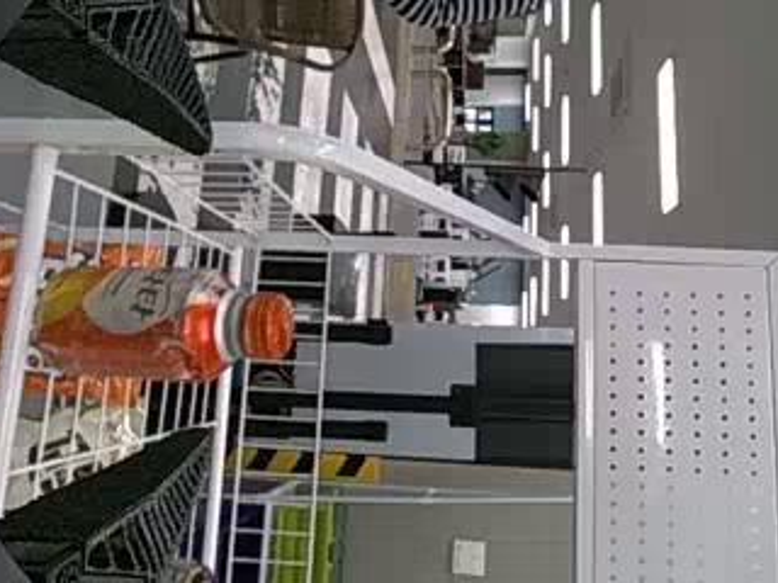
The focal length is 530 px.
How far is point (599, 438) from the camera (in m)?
0.480
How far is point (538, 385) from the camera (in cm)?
146.1
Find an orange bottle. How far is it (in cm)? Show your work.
Position in the image: (149, 321)
Endpoints: (38, 318), (293, 328)
Size in pixels = sqrt((293 - 38)^2 + (328 - 318)^2) = 255 px
Physical size: about 13.5 cm
Depth = focal length * physical size / size in pixels = 530 * 13.5 / 255 = 28.1 cm
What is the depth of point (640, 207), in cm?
485.5
